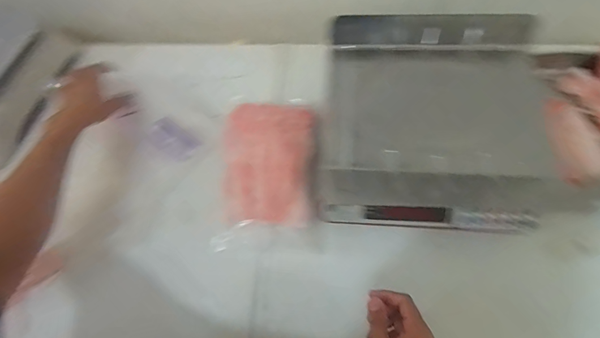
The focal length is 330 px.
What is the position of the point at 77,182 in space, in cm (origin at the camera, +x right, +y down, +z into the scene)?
(-41.7, 2.5, 61.4)

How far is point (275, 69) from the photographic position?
746 mm

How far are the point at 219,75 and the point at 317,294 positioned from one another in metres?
0.508

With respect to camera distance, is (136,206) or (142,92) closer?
(136,206)

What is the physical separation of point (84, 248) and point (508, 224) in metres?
0.703

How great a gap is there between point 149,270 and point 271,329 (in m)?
0.227

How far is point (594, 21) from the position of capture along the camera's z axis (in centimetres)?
70.8

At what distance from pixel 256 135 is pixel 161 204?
8.28 inches

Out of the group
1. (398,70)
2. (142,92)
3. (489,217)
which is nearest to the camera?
(489,217)

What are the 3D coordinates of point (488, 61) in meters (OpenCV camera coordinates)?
(0.323, -0.184, 0.562)

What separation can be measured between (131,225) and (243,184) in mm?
206

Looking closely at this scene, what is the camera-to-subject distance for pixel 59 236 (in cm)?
57.5

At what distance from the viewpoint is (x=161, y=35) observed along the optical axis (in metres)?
0.876

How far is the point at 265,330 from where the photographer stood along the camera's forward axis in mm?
515

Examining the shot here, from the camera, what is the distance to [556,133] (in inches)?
24.76

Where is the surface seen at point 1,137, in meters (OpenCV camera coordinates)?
(-0.589, -0.063, 0.648)

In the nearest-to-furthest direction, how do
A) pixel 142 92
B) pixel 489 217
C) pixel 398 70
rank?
pixel 489 217
pixel 398 70
pixel 142 92

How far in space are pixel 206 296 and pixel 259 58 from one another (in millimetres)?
518

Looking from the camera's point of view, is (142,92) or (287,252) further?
(142,92)

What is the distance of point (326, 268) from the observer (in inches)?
21.07

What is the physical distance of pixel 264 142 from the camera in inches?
23.62

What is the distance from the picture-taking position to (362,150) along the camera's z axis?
20.86 inches
